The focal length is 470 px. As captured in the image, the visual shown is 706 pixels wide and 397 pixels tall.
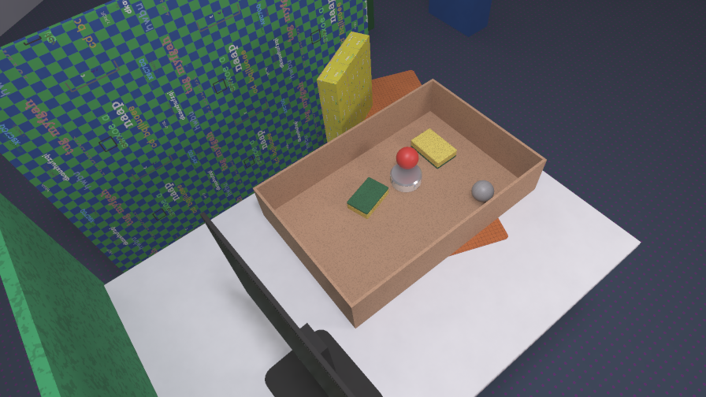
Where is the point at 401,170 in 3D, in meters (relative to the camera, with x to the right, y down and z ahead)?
(0.130, -0.075, 1.259)

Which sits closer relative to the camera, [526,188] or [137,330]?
[137,330]

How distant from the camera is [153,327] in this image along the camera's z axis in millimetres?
1092

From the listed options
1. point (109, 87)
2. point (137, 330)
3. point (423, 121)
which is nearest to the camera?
point (137, 330)

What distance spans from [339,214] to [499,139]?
465 mm

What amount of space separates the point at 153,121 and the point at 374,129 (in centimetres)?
62.6

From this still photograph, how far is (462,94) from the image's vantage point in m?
2.808

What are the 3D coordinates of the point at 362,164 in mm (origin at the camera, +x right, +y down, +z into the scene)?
(26, -97, 1327)

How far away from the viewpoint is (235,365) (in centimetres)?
102.7

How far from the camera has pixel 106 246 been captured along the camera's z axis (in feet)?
4.972

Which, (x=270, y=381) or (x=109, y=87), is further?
(x=109, y=87)

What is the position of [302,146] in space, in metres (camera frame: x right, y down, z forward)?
(-0.193, -0.199, 1.809)

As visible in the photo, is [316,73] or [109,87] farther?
[316,73]

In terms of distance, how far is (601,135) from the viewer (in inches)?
100.16

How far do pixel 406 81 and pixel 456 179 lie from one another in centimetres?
42.5

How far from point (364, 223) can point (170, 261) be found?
50.2 centimetres

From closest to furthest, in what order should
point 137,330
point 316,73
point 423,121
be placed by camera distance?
1. point 137,330
2. point 423,121
3. point 316,73

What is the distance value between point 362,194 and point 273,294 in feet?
1.117

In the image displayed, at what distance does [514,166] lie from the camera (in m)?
1.248

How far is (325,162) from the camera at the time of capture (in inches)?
49.70

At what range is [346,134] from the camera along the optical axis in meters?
1.241

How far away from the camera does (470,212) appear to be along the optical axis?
120.8 centimetres

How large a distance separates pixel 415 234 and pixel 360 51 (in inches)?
19.64
